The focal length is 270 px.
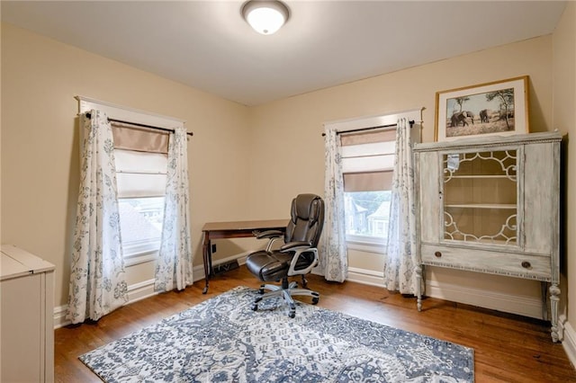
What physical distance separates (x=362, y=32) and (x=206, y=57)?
153cm

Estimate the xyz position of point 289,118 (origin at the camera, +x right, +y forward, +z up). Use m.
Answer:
(0.02, 4.03, 1.09)

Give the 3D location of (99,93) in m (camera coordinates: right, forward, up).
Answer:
(-1.87, 2.69, 0.97)

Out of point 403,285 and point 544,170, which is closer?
point 544,170

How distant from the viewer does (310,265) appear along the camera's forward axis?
2.79 meters

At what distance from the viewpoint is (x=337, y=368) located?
177cm

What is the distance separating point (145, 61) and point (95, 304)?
2429mm

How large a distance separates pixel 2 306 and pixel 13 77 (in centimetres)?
185

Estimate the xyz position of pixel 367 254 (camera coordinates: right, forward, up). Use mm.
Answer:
(1004, 3404, -800)

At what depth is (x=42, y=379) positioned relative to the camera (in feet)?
5.08

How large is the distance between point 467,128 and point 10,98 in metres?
4.05

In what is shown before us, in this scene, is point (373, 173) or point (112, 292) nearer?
point (112, 292)

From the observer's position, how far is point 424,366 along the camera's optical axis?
1.78 meters

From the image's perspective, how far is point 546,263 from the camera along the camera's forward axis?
2064mm

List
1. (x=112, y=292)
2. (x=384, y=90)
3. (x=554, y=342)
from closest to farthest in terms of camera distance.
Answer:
1. (x=554, y=342)
2. (x=112, y=292)
3. (x=384, y=90)

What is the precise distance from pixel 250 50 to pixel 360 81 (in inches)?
58.7

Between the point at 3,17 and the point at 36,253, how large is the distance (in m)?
1.90

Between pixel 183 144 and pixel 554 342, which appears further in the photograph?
pixel 183 144

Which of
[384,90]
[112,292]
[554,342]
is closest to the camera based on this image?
[554,342]

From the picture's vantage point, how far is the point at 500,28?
2279 millimetres

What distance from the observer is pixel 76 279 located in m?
2.38

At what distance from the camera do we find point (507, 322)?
238 cm

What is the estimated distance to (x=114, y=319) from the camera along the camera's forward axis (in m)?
2.51
